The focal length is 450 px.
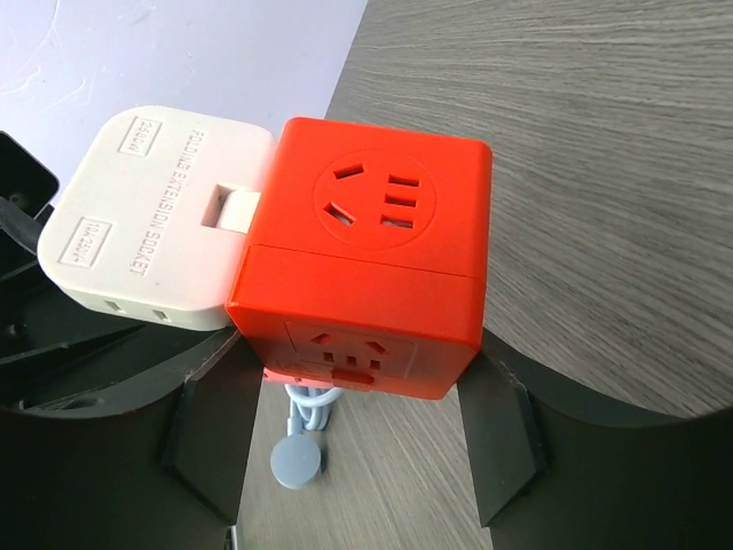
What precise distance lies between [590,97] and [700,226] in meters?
0.082

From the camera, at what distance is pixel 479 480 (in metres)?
0.116

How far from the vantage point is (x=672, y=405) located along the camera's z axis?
0.139 m

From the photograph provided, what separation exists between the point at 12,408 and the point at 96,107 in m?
0.482

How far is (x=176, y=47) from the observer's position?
1.666 feet

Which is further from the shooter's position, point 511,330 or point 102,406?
point 511,330

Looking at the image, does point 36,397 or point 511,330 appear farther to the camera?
point 511,330

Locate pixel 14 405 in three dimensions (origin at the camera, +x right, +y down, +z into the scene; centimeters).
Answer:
(-11.2, 4.1, 14.1)

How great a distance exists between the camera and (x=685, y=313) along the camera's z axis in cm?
14.2

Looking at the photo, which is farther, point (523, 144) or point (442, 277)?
point (523, 144)

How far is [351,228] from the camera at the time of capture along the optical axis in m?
0.106

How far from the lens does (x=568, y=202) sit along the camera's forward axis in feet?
0.636

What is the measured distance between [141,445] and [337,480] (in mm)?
272

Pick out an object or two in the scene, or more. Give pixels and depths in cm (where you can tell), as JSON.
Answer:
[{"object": "red cube", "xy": [367, 258], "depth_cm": 10.3}, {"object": "pale blue coiled cable", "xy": [300, 453]}, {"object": "white adapter", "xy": [155, 219], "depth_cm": 12.1}]

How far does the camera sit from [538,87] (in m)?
0.227

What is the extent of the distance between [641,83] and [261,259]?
0.550 feet

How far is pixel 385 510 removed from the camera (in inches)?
10.07

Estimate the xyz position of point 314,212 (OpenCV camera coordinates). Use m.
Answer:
(-0.013, -0.015, 0.108)
